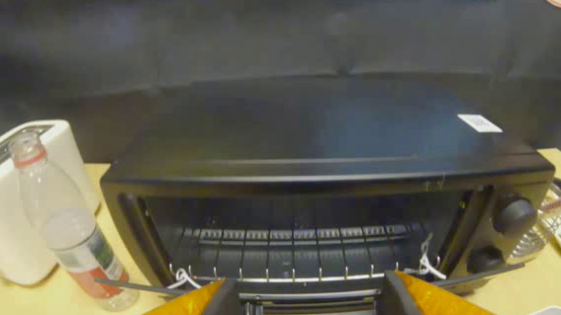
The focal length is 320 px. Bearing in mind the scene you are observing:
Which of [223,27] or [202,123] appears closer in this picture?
[202,123]

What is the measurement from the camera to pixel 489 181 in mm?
186

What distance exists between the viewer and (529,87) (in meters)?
0.500

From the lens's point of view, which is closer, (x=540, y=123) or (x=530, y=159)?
(x=530, y=159)

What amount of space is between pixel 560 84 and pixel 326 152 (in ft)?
2.243

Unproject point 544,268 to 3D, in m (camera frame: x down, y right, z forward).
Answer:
(0.168, 0.332, 0.273)

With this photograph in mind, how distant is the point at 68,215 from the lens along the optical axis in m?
0.223

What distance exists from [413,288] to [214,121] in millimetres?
224

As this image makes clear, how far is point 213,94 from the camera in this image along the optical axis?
14.49 inches

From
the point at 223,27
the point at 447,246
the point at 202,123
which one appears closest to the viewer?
the point at 447,246

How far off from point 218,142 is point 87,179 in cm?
34.6

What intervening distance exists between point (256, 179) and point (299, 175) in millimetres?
26

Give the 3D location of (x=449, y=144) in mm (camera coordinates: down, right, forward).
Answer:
(-10, 129, 216)

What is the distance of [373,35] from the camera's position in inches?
18.49

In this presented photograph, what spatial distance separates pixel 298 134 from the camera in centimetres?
24.7

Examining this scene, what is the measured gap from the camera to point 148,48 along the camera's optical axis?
0.472 metres

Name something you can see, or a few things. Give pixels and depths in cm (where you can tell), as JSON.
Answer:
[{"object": "electric oven", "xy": [319, 166], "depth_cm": 20.2}, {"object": "clear bottle", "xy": [67, 226]}]

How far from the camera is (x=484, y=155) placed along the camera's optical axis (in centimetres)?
19.8
